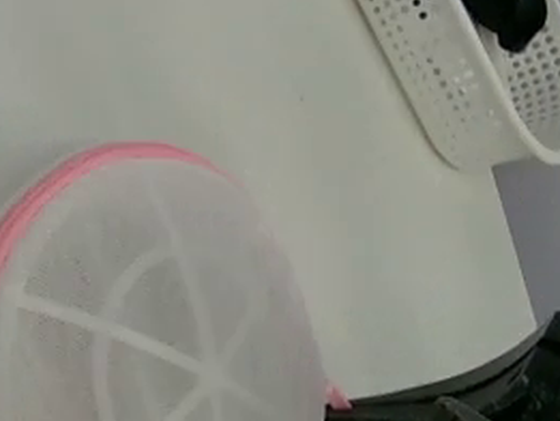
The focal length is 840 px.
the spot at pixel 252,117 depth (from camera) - 58.2 cm
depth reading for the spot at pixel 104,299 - 26.0 cm
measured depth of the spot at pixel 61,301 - 24.8 cm
